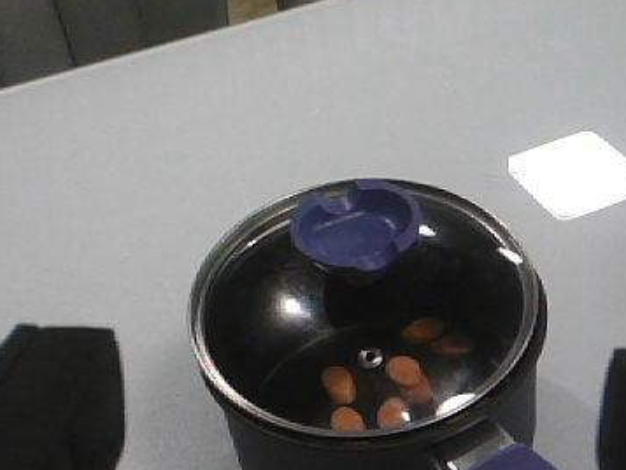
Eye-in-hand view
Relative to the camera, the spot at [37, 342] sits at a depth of 106 millimeters.
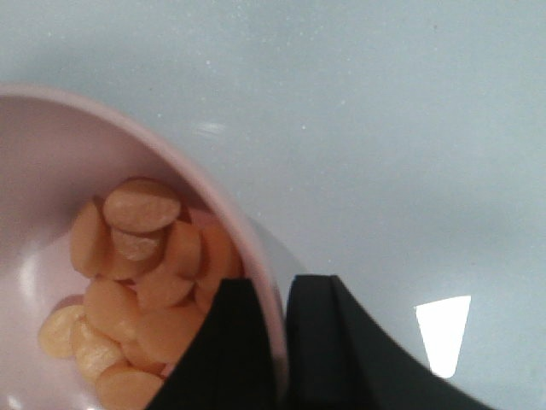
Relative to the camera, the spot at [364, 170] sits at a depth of 143 millimeters.
